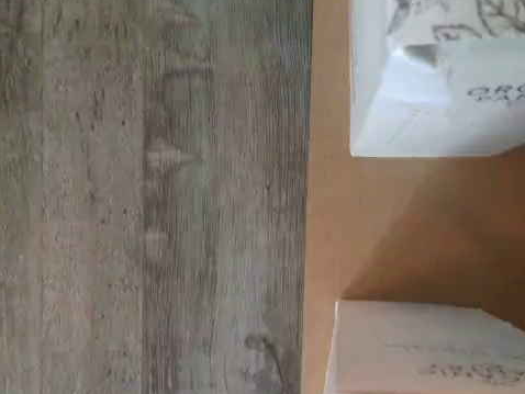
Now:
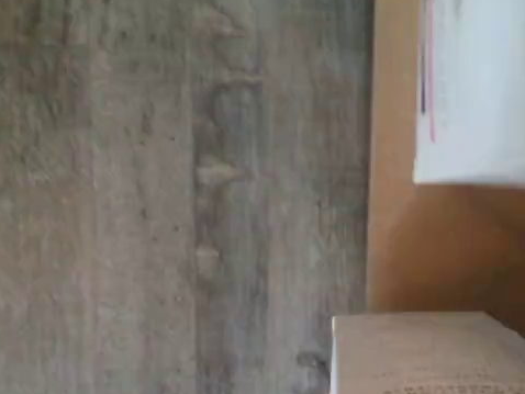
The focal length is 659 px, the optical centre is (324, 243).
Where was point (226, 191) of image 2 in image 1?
[176, 174]
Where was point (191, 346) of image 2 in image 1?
[138, 329]
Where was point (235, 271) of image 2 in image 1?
[184, 254]
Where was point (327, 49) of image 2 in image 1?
[276, 39]
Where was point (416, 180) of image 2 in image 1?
[352, 155]
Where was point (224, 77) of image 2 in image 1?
[176, 64]
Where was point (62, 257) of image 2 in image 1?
[10, 239]
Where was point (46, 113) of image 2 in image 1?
out of view
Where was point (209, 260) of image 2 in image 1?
[157, 243]
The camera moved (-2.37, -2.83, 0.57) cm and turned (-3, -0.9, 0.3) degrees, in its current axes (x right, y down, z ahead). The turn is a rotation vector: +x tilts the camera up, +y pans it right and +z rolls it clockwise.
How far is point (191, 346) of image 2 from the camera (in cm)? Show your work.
Same point in image 1: (138, 329)
Lens distortion: small
With the camera's turn undone = (138, 329) rotated by (3, 0.9, -0.3) degrees = (150, 295)
Shift in y = 295 - 346 = -51 px
Pixels from centre = 295 - 243 = 52 px
Depth = (focal length * move down - pixels from centre * move ahead) / shift = (659 * (-2.83) - 52 * 0.57) / (-51) = (-1864.97 - 29.64) / (-51) = -1894.61 / (-51) = 37.1 cm
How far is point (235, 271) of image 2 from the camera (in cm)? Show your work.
Same point in image 1: (184, 254)
Lens distortion: small
With the camera's turn undone = (184, 254) rotated by (3, 0.9, -0.3) degrees = (195, 220)
Shift in y = 220 - 271 = -51 px
Pixels from centre = 220 - 243 = -23 px
Depth = (focal length * move down - pixels from centre * move ahead) / shift = (659 * (-2.83) - (-23) * 0.57) / (-51) = (-1864.97 - (-13.11)) / (-51) = -1851.86 / (-51) = 36.3 cm
